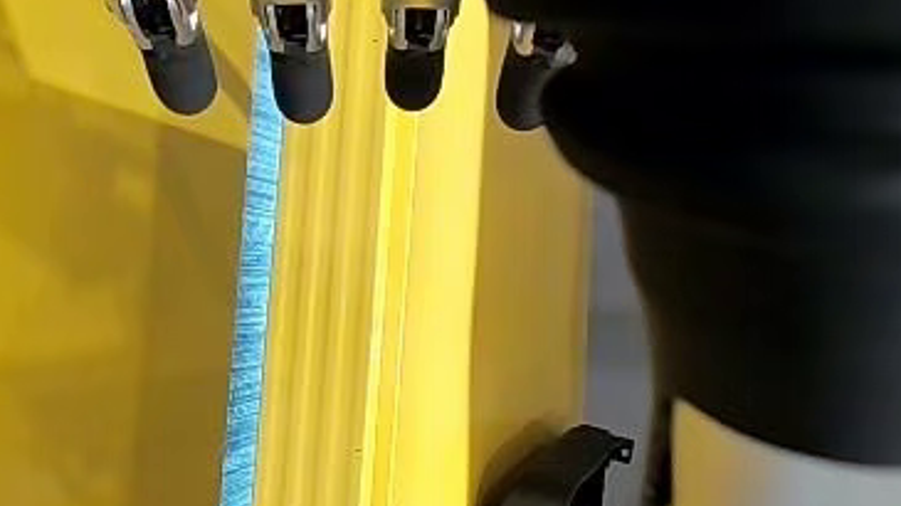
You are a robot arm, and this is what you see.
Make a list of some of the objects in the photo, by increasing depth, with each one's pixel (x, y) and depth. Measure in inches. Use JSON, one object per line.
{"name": "black plastic part", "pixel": [183, 80], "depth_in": 6.2}
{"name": "black plastic part", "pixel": [522, 80], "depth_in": 6.3}
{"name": "black plastic part", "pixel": [302, 82], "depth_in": 6.9}
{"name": "black plastic part", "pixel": [413, 77], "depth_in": 7.0}

